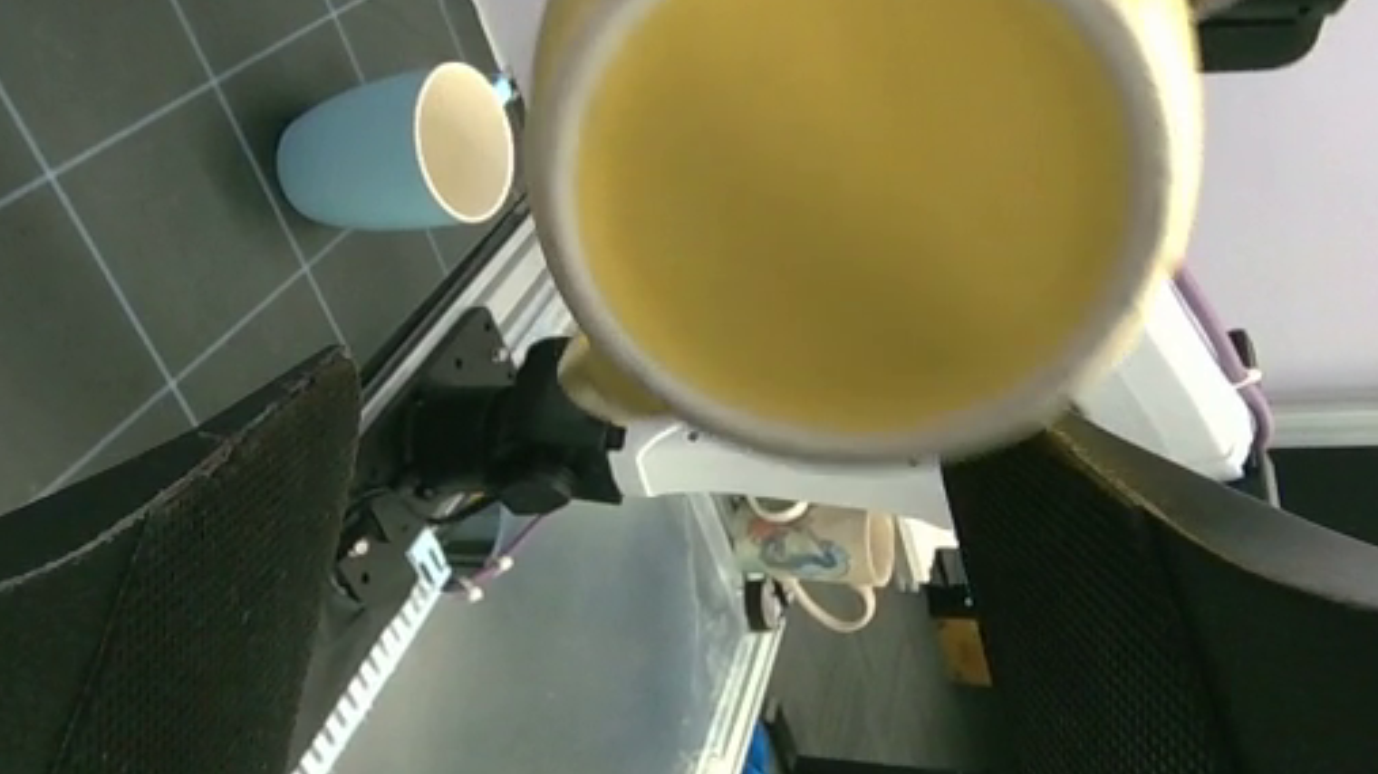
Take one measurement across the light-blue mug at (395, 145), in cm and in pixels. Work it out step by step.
Physical size ≈ 7.7 cm
Opposite edges: (395, 77), (395, 229)
Apparent size = 229 - 77 = 152 px
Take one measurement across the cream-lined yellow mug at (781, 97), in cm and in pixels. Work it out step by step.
Physical size ≈ 5.7 cm
Opposite edges: (534, 97), (1197, 97)
Apparent size = 1197 - 534 = 663 px
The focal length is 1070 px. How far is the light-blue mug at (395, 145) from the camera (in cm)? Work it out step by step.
Distance = focal length · physical size / apparent size = 1070 · 7.7 / 152 = 54.2 cm
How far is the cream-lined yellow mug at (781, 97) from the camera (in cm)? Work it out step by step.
Distance = focal length · physical size / apparent size = 1070 · 5.7 / 663 = 9.2 cm
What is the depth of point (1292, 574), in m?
0.07
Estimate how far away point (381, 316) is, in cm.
62.9
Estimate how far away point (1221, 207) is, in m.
0.73
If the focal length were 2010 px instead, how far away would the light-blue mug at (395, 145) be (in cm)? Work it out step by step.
Distance = focal length · physical size / apparent size = 2010 · 7.7 / 152 = 101.8 cm
